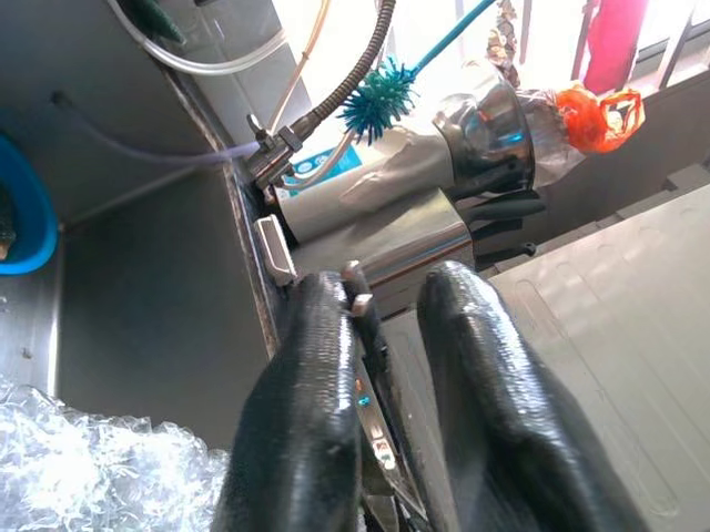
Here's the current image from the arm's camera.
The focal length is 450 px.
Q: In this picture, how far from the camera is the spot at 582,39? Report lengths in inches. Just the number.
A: 24.5
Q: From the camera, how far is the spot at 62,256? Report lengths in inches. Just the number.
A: 20.0
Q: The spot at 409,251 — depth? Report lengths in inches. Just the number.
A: 21.6
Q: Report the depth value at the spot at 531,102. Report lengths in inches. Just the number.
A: 21.2
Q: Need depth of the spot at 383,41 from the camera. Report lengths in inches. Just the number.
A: 16.0
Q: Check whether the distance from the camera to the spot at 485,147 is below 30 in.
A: yes
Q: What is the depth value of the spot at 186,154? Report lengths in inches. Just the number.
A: 20.7
